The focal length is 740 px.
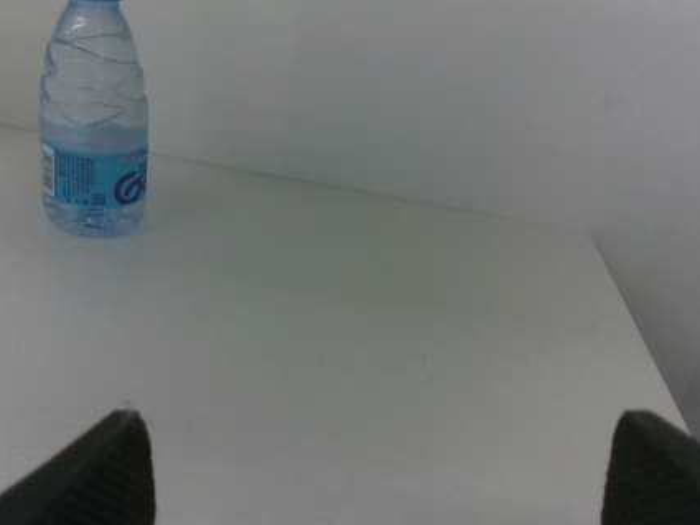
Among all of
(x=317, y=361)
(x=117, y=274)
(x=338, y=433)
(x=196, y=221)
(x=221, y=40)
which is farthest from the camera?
(x=221, y=40)

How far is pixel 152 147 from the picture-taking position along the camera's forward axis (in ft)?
2.104

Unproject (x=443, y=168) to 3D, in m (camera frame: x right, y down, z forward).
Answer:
(0.081, -0.081, 0.646)

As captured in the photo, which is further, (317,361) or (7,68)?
(7,68)

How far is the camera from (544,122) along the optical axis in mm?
623

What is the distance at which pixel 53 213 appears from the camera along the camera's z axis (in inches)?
19.36

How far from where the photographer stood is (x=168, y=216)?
53.7cm

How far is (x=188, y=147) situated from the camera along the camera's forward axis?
2.105ft

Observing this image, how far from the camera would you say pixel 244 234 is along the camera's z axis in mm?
537

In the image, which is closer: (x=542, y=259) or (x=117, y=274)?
(x=117, y=274)

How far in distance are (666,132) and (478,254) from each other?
19.1 centimetres

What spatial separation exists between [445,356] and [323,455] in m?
0.124

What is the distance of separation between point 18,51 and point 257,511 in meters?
0.457

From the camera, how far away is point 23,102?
2.057ft

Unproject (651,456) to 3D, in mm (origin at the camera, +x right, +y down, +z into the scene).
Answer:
(41, 27, 103)

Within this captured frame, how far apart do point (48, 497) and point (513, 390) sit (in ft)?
1.248

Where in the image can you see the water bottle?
(96,112)

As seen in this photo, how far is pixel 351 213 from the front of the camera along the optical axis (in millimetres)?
608
